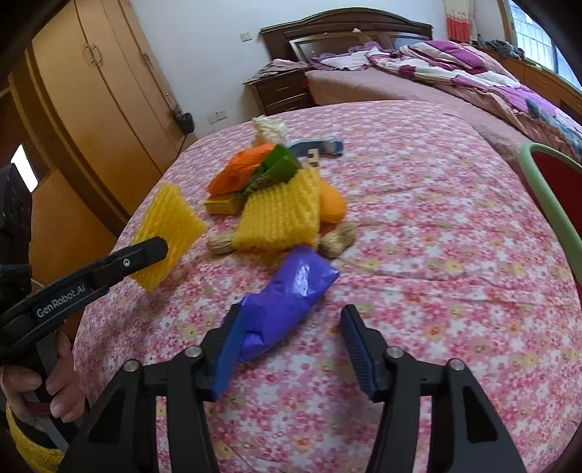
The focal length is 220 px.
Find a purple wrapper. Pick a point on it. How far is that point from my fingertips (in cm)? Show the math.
Where the fingertips would meet: at (293, 314), depth ≈ 12.9 cm
Purple wrapper: at (304, 276), depth ≈ 12.8 cm
Forward = object depth − fingertip depth = 12.8 − 12.9 = -0.1 cm
Right of the fingertips ≈ 0.6 cm
Down from the fingertips ≈ -2.3 cm
Distance = √(forward² + right² + down²) = √((-0.1)² + 0.6² + (-2.3)²) = 2.4 cm
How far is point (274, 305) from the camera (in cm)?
12.0
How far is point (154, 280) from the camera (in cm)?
15.4
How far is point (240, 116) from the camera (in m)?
1.757
